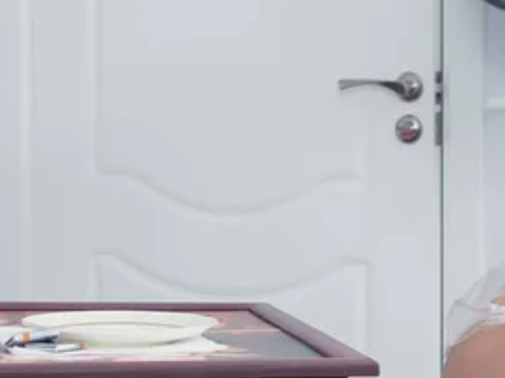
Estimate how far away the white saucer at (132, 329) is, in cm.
200.6
